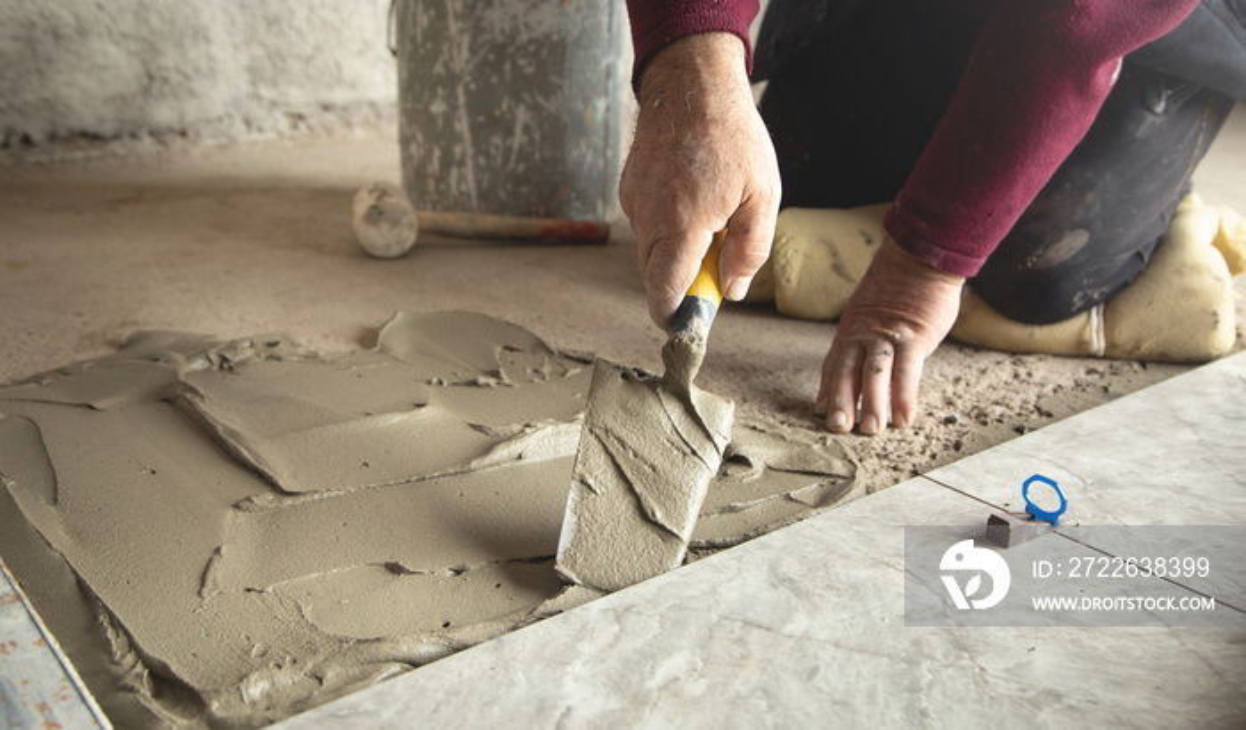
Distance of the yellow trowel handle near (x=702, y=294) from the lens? From the look of it, the yellow trowel handle near (x=702, y=294) is 72.1 centimeters from the camera.
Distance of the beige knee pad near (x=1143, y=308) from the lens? From the look of it, the beige knee pad near (x=1143, y=308) is 100.8 centimeters from the camera.
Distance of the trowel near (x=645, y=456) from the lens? From the look of it, the trowel near (x=645, y=456) is 71.2 centimeters from the camera.
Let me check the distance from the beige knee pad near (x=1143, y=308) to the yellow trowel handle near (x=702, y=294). The actual distance between the beige knee pad near (x=1143, y=308) and the yellow trowel handle near (x=702, y=294) is close to 44.9 centimeters.
